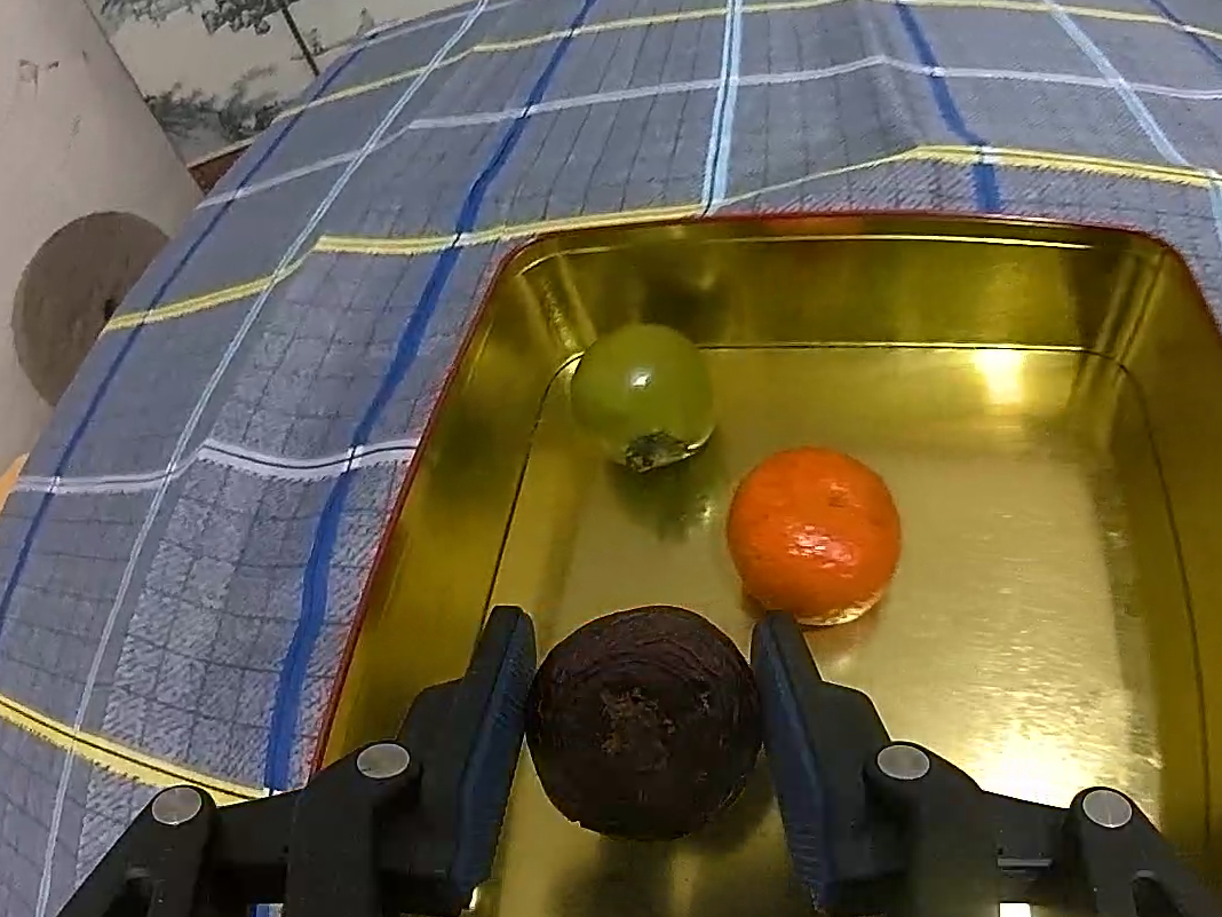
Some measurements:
If the goal is to get the gold metal tray at (x=1096, y=607) farther from the photo's vertical midline, should I tap its right or left side?
left

Suppose a leash fixed at the camera lets a toy go as far as the dark brown fruit at (x=645, y=720) at most. Could the toy get to the green fruit at (x=639, y=379)?
no

If the gold metal tray at (x=1096, y=607) were pushed to the right in the image, would it end up nearer the photo's centre?
no

